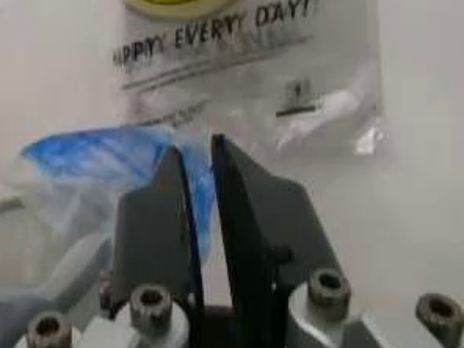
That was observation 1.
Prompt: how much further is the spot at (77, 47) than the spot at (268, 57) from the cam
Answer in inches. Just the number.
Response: 3.5

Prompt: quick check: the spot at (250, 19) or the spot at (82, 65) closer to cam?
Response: spot at (250, 19)

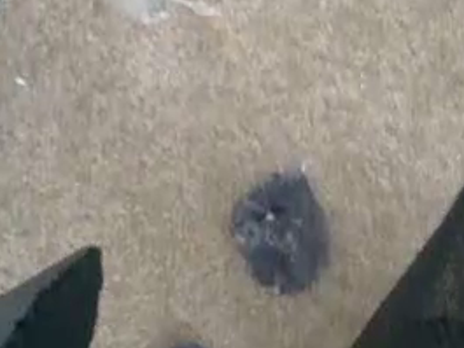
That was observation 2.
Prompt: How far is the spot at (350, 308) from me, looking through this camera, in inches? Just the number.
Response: 14.0

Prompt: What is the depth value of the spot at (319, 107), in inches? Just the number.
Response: 15.7

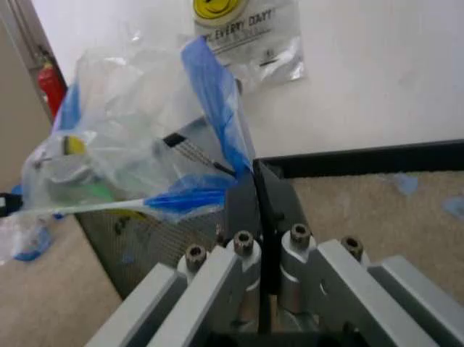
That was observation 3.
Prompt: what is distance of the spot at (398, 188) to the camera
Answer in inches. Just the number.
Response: 18.8

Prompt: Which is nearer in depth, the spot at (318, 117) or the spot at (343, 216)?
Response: spot at (343, 216)

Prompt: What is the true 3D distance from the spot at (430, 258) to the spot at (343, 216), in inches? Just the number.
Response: 5.8

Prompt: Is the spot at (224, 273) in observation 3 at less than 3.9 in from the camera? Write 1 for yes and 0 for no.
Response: 1

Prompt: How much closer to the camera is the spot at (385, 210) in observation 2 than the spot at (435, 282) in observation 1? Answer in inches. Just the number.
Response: 6.4

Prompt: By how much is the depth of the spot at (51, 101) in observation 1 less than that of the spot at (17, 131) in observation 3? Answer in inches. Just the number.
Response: 51.0

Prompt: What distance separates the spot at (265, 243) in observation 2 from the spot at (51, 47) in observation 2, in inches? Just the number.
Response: 6.6

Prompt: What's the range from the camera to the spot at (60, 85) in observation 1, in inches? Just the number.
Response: 24.7

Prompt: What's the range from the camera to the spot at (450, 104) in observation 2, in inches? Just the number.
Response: 16.3

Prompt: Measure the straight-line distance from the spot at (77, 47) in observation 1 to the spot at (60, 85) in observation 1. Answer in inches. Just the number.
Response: 2.0

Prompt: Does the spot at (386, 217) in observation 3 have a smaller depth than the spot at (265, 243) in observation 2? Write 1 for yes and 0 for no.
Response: 0

